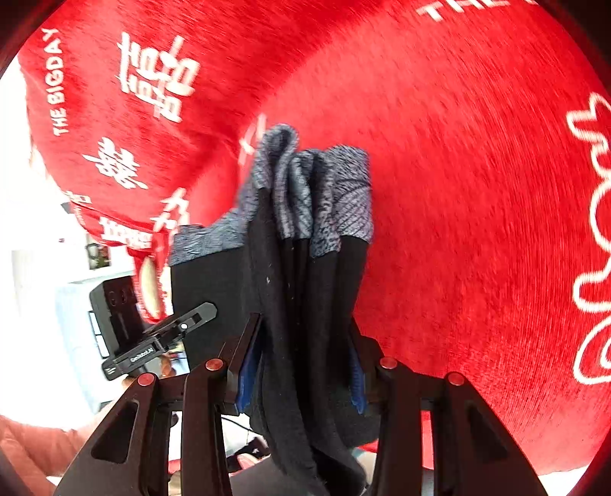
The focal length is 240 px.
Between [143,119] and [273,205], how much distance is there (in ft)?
1.256

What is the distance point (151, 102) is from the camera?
251 mm

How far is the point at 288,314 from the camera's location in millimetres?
103

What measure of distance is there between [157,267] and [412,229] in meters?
1.330

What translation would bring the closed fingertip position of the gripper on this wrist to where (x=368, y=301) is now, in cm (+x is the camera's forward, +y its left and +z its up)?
(4.5, -5.0, 0.3)

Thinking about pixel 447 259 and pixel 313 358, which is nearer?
pixel 313 358

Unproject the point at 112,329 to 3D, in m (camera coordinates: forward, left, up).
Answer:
(0.191, 0.211, -0.080)

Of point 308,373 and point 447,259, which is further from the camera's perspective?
point 447,259

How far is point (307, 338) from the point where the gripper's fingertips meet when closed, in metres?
0.031

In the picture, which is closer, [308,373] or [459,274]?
[308,373]

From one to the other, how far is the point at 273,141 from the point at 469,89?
0.134m

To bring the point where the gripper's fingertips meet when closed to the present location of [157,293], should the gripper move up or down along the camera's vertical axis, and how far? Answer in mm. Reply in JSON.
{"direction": "down", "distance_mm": 166}

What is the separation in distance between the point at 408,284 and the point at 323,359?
8.6cm

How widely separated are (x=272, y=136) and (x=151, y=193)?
0.673m

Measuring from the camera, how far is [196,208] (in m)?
0.546

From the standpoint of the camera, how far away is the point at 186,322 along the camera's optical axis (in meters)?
0.193

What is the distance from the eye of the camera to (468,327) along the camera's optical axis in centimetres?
11.3

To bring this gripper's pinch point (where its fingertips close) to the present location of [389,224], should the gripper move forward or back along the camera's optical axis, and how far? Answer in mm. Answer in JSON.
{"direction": "forward", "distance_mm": 27}

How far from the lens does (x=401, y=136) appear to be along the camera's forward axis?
141mm

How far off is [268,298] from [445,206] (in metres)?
0.116

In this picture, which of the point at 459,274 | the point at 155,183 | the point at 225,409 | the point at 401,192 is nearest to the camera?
the point at 225,409

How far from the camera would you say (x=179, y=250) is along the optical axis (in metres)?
0.209

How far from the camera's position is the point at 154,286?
1.139 meters

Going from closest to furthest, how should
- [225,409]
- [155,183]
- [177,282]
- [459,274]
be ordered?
[225,409] → [459,274] → [177,282] → [155,183]

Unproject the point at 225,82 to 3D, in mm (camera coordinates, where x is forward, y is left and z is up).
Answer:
(251, 107, 244)

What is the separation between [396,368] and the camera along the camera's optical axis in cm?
6.9

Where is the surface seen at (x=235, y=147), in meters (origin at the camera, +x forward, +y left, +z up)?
(0.401, 0.125, 0.209)
